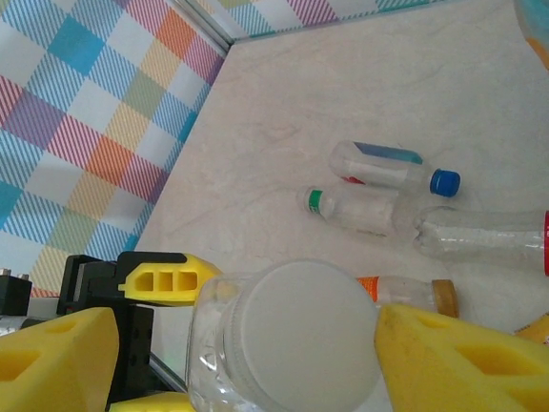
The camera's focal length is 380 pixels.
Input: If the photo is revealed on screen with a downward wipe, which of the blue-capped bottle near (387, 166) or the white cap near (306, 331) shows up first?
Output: The blue-capped bottle
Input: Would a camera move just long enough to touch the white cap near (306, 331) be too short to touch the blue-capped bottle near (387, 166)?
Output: Yes
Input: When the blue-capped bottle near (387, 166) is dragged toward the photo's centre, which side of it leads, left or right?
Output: Left
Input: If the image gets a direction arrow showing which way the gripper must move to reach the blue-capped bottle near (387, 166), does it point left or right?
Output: Right
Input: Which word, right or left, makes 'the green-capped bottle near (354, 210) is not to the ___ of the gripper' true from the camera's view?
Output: Left
